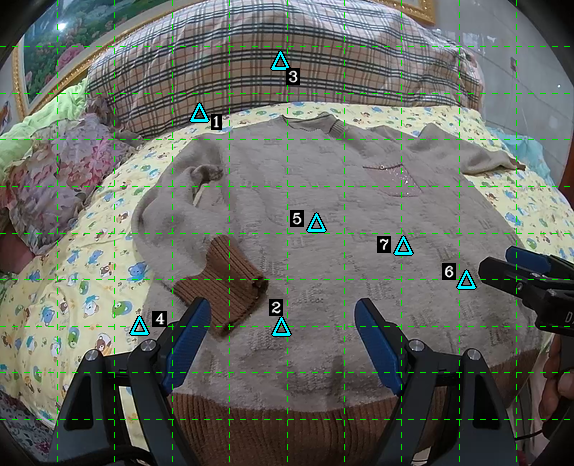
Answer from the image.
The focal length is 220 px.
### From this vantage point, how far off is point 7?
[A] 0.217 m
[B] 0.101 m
A

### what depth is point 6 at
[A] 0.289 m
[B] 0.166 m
B

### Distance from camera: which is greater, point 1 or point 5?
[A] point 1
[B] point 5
A

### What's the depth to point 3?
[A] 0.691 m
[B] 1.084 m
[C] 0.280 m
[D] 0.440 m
D

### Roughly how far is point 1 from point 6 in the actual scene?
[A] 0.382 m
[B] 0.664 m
B

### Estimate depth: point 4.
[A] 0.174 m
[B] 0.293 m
A

